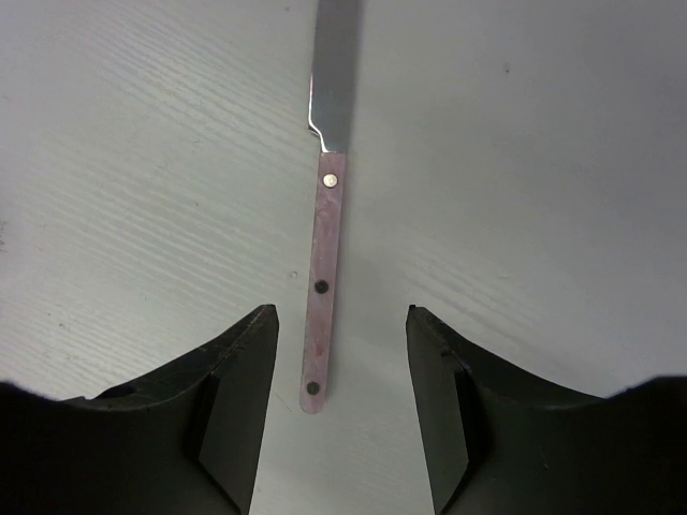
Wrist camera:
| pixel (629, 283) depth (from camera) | 19.0 centimetres |
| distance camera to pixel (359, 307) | 19.0 centimetres |
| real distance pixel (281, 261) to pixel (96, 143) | 9.6 centimetres |
